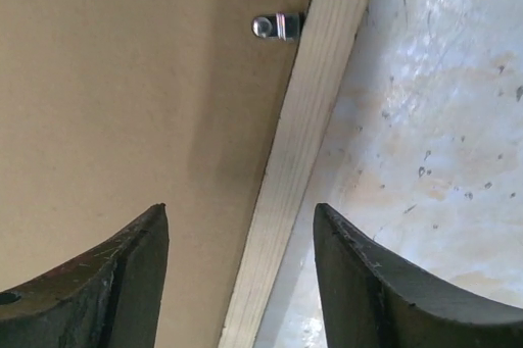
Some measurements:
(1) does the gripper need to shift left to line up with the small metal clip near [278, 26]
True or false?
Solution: False.
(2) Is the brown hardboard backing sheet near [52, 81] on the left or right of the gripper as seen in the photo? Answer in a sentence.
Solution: In this image, the brown hardboard backing sheet near [52, 81] sits on the gripper's left.
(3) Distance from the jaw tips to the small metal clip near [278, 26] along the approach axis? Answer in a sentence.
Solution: Along the tool axis, the small metal clip near [278, 26] sits beyond the tool tip by 1.5 inches.
